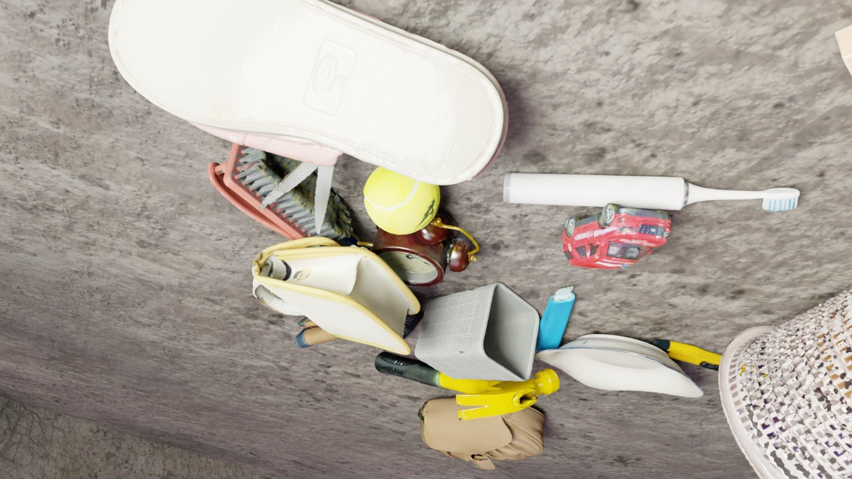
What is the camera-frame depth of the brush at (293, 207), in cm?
57.5
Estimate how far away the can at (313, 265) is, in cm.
69.8
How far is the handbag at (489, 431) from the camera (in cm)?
102.2
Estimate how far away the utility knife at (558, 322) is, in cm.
71.7
